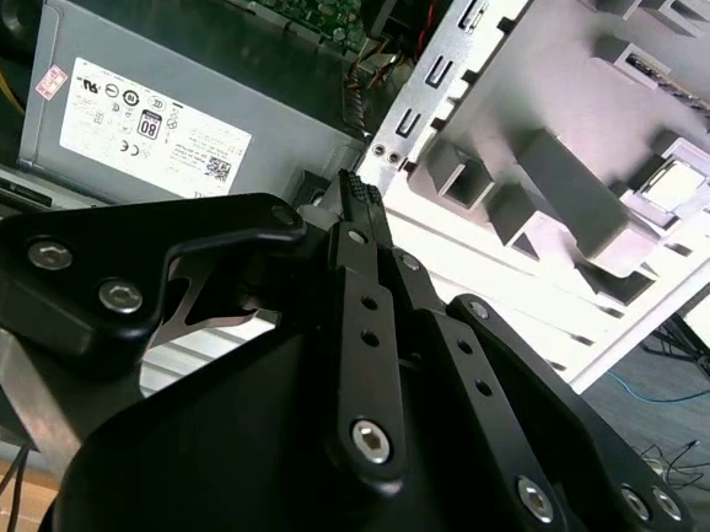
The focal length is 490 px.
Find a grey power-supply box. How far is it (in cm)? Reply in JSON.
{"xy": [167, 95], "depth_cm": 20.3}
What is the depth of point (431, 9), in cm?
17.5
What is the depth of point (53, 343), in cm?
7.0
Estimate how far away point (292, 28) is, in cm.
33.1
